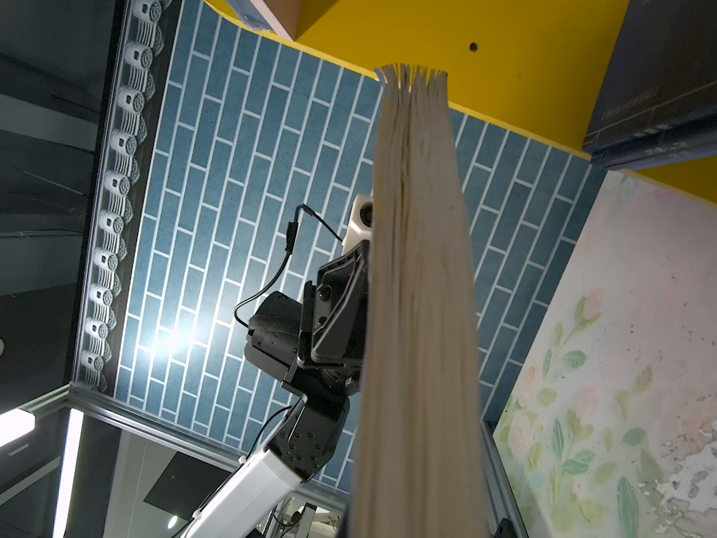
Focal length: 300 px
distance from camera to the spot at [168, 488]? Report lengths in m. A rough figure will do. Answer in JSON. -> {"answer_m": 0.77}
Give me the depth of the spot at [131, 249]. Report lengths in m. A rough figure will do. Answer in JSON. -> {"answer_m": 0.71}
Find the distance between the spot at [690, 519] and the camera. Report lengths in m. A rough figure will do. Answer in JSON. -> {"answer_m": 0.19}
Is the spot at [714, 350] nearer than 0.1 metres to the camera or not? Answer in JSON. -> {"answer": false}
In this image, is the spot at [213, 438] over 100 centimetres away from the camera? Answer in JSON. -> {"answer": false}
